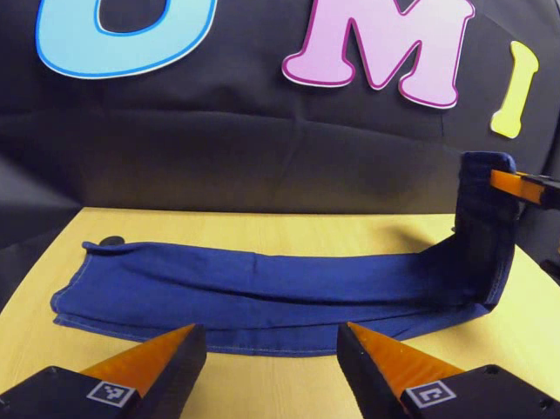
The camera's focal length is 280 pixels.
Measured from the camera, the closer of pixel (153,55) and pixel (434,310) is pixel (153,55).
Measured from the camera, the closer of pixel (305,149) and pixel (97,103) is pixel (97,103).
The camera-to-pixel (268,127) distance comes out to 46.1 cm.
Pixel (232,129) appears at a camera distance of 45.4 cm.
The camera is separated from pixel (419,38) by 35.8 cm.
